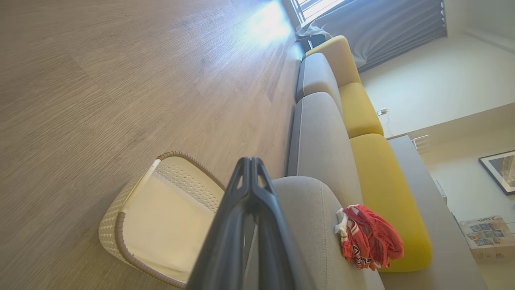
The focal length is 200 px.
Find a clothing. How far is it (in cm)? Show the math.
Position in the image: (371, 240)
Opposite edges: (342, 245), (393, 227)
Size in the image = √((393 − 342)² + (245 − 227)²) = 54 px
True size ≈ 15.0 cm
Distance from the camera = focal length × true size ÷ size in the image = 200 × 15.0 ÷ 54 = 55.6 cm
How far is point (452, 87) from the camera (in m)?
2.153
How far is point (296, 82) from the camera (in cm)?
222.0
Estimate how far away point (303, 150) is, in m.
1.195
